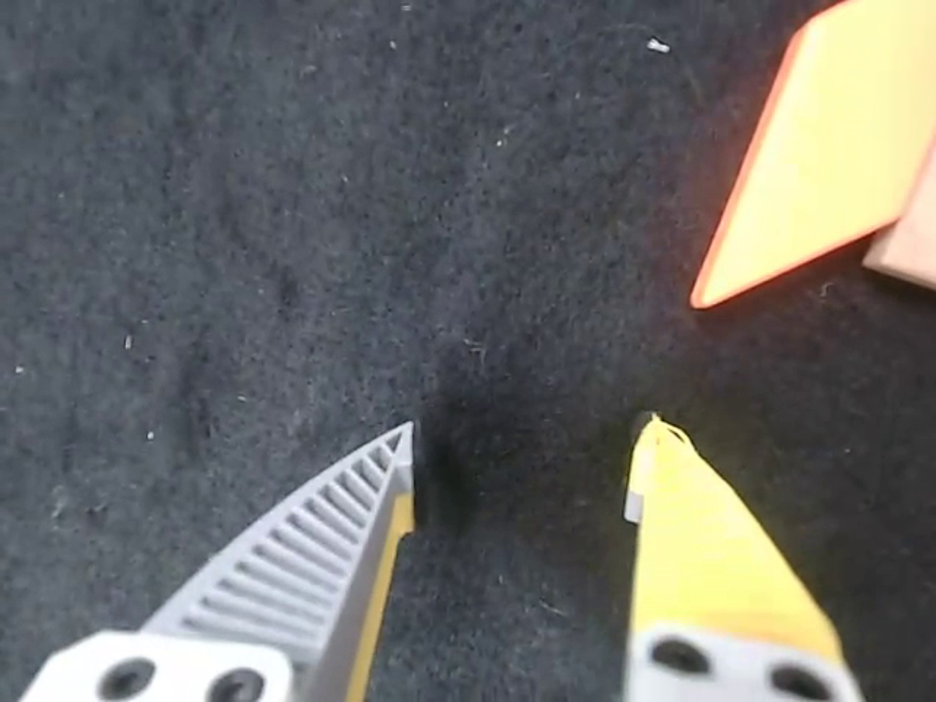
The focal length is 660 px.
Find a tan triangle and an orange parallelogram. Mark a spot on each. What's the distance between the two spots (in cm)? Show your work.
Tan triangle: pixel (916, 234), depth ≈ 10.7 cm
Orange parallelogram: pixel (834, 146), depth ≈ 10.9 cm
Offset across the image ≈ 1.9 cm
Depth offset = 10.9 - 10.7 = 0.2 cm
Total distance = √(offset across the image² + depth offset²) = √(1.9² + 0.2²) = 1.9 cm
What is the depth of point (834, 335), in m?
0.12
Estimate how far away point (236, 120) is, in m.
0.12
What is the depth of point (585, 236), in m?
0.12
